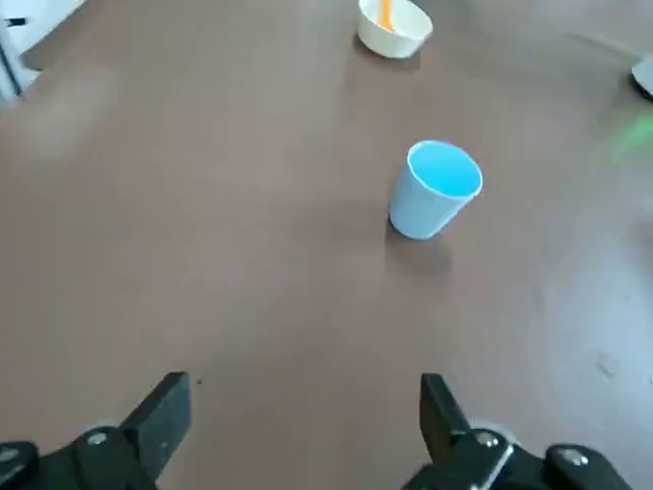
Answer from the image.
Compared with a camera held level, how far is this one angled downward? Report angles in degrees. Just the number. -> 54
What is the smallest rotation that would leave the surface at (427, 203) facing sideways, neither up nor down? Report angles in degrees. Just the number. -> 6
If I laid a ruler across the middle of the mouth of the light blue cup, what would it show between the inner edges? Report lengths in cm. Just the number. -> 6.8
